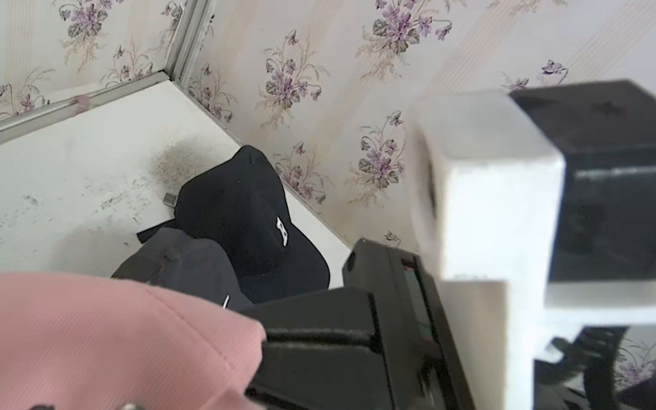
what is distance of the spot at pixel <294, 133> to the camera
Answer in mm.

820 mm.

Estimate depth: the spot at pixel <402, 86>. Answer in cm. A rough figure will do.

71 cm.

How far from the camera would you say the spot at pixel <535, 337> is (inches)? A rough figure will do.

4 in.

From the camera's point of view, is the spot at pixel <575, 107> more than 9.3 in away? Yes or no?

No.

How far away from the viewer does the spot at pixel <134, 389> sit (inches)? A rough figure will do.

4 in.

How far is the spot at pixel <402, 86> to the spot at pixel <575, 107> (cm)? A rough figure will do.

64 cm.

